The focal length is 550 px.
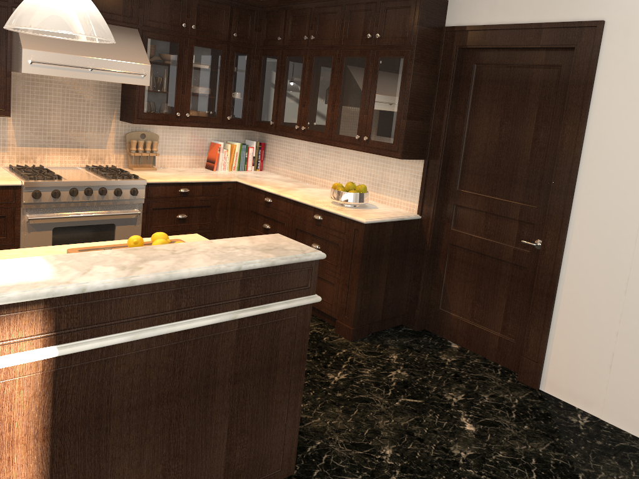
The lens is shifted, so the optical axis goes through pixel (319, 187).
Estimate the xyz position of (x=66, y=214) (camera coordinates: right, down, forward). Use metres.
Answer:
(-1.92, 0.21, 4.18)

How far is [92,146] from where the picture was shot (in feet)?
15.8

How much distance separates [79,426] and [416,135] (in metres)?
3.02

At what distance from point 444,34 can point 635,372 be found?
2.53m

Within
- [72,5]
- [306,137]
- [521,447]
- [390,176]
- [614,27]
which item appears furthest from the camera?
[306,137]

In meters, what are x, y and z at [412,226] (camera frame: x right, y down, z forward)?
(0.72, 0.30, 4.25)

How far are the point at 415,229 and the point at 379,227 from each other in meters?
0.44

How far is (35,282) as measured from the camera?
62.6 inches

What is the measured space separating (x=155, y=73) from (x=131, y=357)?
3.45 m

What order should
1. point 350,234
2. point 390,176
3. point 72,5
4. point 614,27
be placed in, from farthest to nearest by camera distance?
point 390,176 → point 350,234 → point 614,27 → point 72,5

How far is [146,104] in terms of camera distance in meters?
4.76

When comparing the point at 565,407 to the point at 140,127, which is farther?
the point at 140,127

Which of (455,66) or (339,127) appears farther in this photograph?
(339,127)

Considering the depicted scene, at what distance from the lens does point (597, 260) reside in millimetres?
3292

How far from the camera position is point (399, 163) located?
444 centimetres

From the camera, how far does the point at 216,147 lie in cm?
545

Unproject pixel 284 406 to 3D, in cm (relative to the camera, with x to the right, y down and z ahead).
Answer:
(-15, 91, 228)

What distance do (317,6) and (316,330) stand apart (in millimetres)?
2677

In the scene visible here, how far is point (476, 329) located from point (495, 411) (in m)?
0.82

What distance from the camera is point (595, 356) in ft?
10.9

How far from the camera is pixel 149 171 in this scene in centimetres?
501

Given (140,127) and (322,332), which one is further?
(140,127)

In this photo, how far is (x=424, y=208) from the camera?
13.9ft
